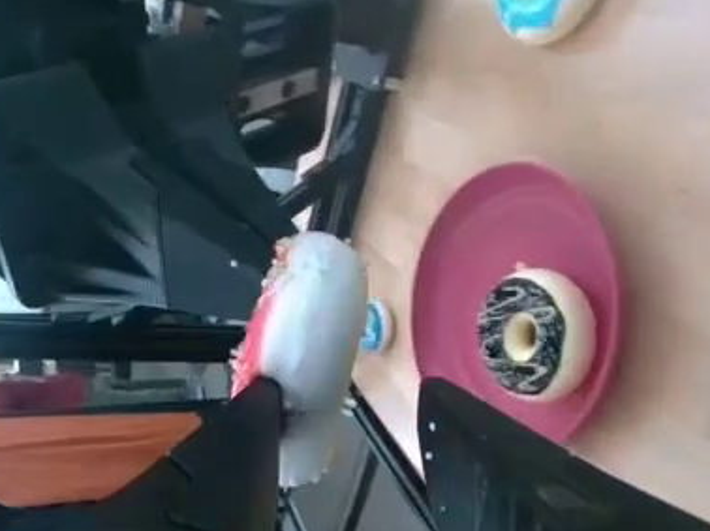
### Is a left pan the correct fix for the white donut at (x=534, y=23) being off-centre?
No

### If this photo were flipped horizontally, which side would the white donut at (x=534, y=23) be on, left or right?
Left

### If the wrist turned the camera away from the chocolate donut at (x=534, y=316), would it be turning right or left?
Left

